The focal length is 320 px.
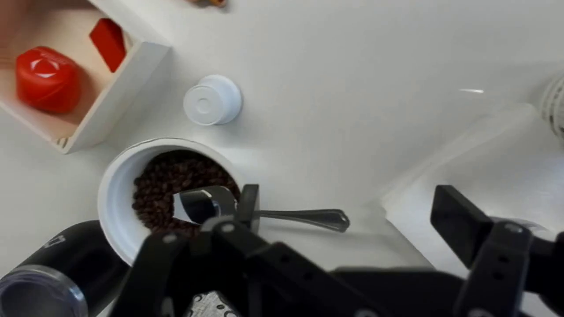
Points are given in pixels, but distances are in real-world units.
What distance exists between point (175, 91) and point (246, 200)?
0.784ft

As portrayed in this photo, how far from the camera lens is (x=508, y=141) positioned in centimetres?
32.9

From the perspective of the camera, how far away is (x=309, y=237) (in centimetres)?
37.4

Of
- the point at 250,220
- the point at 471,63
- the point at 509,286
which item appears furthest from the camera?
the point at 471,63

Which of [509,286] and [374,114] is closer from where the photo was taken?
[509,286]

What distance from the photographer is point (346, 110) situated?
0.34 metres

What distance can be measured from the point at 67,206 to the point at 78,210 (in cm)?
1.3

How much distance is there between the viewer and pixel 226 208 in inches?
12.97

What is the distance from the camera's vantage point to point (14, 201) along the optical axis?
0.38 metres

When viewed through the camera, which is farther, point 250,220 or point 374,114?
point 374,114

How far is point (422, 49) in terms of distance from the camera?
1.036 feet

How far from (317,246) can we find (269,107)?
169mm

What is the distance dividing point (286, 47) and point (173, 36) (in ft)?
0.37

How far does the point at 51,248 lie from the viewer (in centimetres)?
31.5

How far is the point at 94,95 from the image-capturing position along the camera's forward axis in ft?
1.10

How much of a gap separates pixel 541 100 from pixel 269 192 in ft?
0.95

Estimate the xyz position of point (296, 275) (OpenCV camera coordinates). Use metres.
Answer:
(0.003, 0.030, 0.084)

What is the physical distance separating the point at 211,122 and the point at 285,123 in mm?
81

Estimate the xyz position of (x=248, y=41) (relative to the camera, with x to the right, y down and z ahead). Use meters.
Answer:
(-0.034, -0.118, 0.321)

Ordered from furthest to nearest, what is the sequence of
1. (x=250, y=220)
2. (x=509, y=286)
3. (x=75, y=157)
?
(x=75, y=157) → (x=250, y=220) → (x=509, y=286)

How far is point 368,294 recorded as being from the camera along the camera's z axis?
3.36 inches

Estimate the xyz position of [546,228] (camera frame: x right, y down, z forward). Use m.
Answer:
(0.284, 0.074, 0.350)

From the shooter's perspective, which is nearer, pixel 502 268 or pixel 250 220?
pixel 502 268
